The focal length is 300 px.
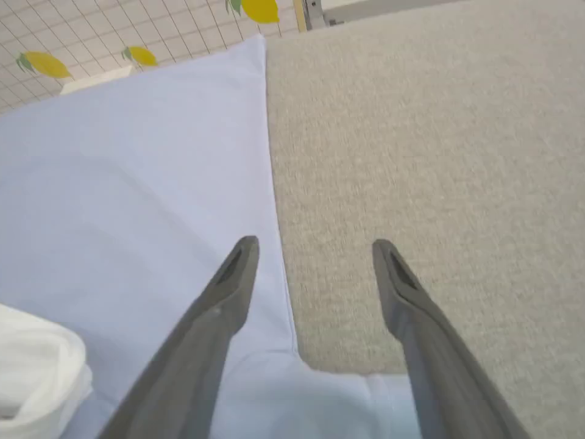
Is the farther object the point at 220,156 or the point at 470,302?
the point at 220,156

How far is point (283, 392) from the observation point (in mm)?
142

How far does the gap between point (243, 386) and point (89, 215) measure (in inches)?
6.70

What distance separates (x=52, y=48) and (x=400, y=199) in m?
0.998

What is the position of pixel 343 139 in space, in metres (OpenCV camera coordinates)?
(0.037, -0.057, 0.213)

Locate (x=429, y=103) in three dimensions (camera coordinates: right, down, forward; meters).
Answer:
(0.103, -0.086, 0.218)

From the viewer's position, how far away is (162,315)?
0.570 ft

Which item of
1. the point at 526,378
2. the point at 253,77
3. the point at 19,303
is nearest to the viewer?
the point at 526,378

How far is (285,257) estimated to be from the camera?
17.4 cm

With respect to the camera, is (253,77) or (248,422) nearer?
(248,422)

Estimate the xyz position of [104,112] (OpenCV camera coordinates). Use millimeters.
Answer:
(-188, -107, 305)

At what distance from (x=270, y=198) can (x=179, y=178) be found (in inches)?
3.01

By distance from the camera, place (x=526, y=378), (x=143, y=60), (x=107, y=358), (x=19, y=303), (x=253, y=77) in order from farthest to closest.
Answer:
(x=143, y=60) → (x=253, y=77) → (x=19, y=303) → (x=107, y=358) → (x=526, y=378)

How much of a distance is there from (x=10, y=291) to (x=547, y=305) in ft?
1.068

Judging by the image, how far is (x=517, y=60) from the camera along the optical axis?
0.232 metres

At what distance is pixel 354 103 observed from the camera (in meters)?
0.233

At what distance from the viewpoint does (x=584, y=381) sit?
0.123m

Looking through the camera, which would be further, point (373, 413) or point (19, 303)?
point (19, 303)

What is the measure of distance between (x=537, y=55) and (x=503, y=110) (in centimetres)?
8.5

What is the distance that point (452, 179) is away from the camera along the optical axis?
7.14 inches

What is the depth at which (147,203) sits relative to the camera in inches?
8.59

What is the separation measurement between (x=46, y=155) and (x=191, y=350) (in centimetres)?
31.2

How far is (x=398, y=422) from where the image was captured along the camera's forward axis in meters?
0.126
